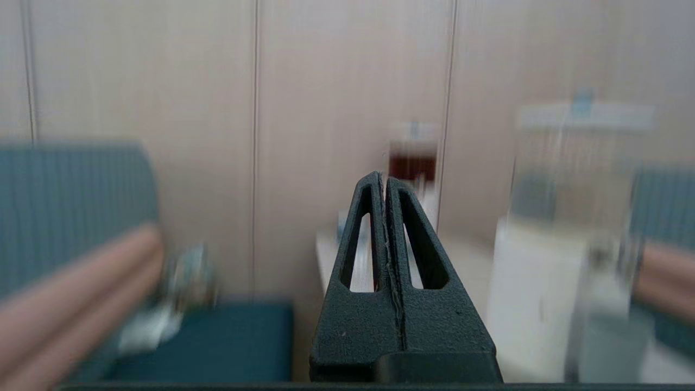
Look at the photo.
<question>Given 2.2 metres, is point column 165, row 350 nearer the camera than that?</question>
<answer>Yes.</answer>
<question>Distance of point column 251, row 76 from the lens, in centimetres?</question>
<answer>Close to 140.4 centimetres.</answer>
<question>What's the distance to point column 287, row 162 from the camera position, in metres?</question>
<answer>The camera is 1.508 metres from point column 287, row 162.</answer>
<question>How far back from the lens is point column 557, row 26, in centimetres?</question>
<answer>Around 154.8 centimetres.</answer>
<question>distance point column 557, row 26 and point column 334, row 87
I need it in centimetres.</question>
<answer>About 101.4 centimetres apart.</answer>
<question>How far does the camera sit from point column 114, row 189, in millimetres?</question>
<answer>About 1076 millimetres.</answer>
